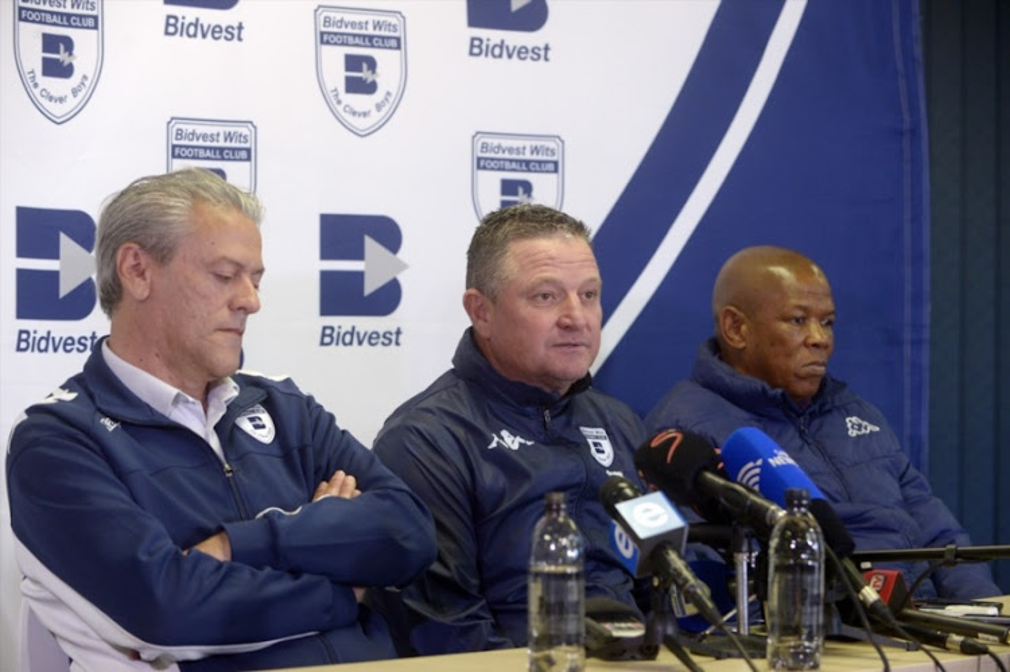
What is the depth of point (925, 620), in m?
5.133
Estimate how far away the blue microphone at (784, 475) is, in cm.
476.2
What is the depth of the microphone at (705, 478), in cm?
460.9
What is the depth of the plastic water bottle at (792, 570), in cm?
457.0
